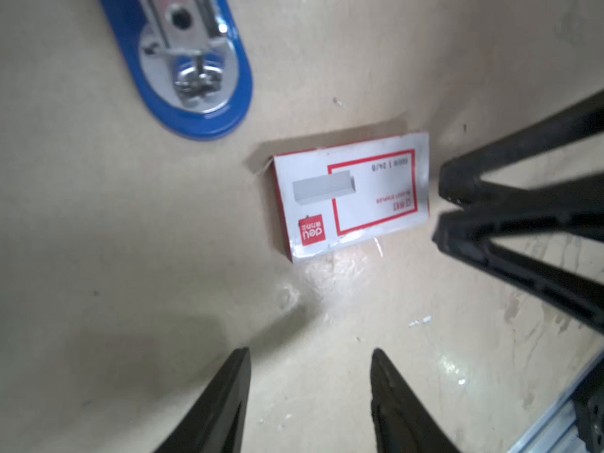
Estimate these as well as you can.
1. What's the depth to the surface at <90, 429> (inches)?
3.8in
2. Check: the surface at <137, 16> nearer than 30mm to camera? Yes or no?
No
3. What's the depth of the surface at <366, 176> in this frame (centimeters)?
10.3cm
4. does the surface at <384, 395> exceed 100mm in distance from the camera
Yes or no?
No
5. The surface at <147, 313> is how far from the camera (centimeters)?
9.6cm
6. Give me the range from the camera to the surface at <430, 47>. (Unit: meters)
0.118m
